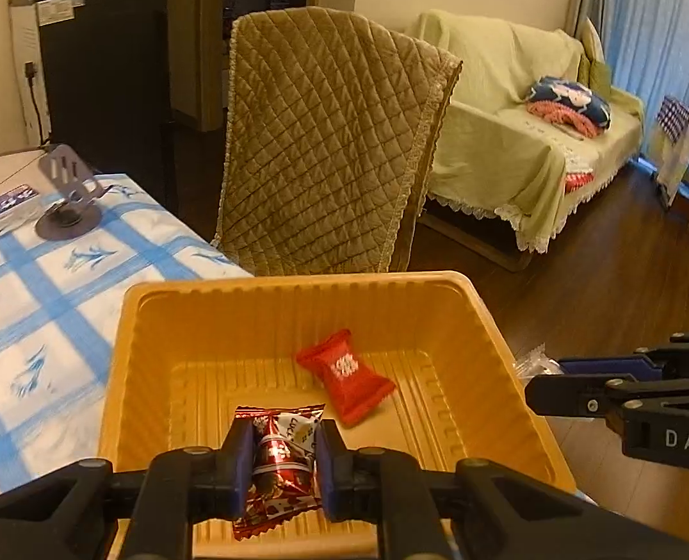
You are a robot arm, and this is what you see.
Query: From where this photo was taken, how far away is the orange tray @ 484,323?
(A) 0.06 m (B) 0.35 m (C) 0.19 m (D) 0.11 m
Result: B
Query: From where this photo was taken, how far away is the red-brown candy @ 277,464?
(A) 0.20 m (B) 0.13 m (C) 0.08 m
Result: B
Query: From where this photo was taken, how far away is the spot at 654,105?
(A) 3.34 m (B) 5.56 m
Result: A
